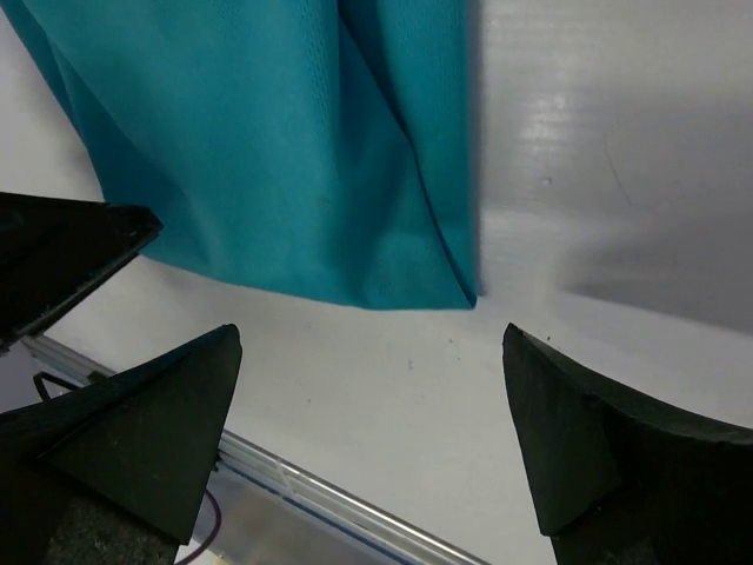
side-to-side offset of the teal soft-cloth t-shirt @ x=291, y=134 from fingertips
(Unit: cm) A rough figure will do. Answer in a sentence.
It comes to 3 cm left.
how far forward must the claw go to be level with the teal soft-cloth t-shirt
(Unit: cm) A rough figure will do. Tell me briefly.
5 cm ahead.
